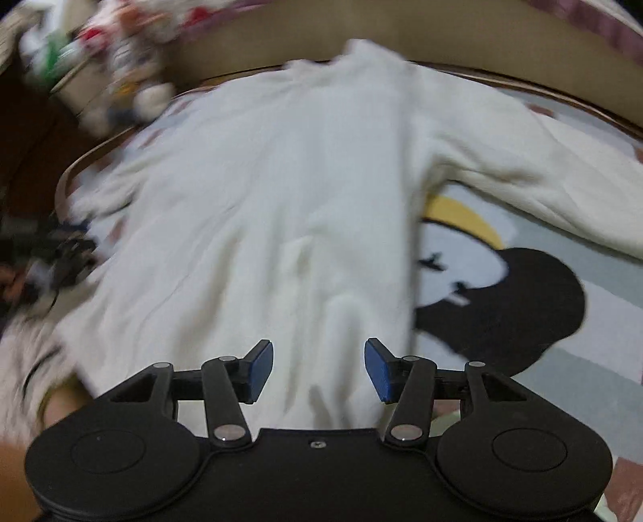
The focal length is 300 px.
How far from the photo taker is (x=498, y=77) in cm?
31.9

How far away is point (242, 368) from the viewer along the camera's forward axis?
100 millimetres

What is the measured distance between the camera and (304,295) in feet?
0.804

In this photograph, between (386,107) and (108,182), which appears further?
(108,182)

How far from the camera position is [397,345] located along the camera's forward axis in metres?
0.204

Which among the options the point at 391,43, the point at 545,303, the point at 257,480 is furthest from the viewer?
the point at 391,43

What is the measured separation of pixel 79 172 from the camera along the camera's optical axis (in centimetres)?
63.8

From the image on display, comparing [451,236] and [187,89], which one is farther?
[187,89]

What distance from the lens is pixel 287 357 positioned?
8.80 inches

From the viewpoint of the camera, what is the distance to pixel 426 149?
10.27 inches

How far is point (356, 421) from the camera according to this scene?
18.7 cm

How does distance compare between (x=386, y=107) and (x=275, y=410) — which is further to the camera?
(x=386, y=107)

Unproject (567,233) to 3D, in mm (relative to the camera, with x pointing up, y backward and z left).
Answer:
(39, -198, -225)

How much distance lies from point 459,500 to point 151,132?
94.4 cm

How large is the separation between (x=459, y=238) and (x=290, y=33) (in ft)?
1.861

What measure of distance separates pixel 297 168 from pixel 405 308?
0.647ft

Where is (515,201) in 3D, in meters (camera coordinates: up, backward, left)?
(0.067, -0.219, -0.176)

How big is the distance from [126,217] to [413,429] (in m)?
0.603

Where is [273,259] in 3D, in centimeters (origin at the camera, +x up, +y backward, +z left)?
(1.6, -27.2, 4.3)

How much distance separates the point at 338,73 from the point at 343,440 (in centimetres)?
44.1

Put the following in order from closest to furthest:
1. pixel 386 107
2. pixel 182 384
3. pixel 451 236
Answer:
pixel 182 384 < pixel 451 236 < pixel 386 107

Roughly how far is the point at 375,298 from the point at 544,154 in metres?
0.245

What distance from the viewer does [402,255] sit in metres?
0.231
